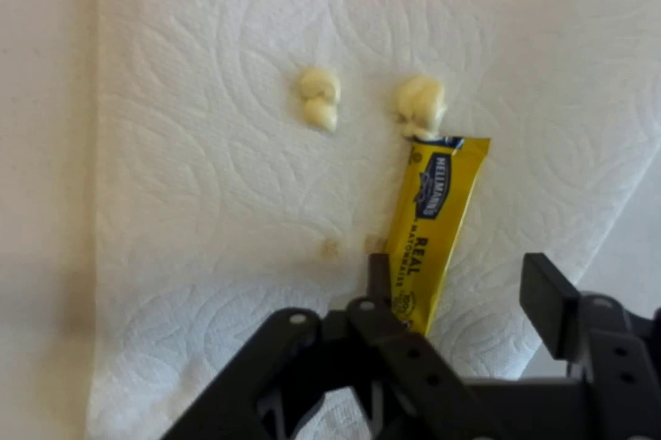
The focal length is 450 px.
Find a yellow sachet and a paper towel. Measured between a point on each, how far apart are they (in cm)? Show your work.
Yellow sachet: at (434, 234), depth ≈ 15.3 cm
Paper towel: at (228, 201), depth ≈ 14.4 cm
Gap in the image plane ≈ 6.8 cm
Depth gap = 15.3 − 14.4 = 0.9 cm
Distance = √(gap in the image plane² + depth gap²) = √(6.8² + 0.9²) = 6.9 cm
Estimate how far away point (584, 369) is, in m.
0.100
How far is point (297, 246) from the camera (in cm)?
15.8
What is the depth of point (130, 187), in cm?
13.5
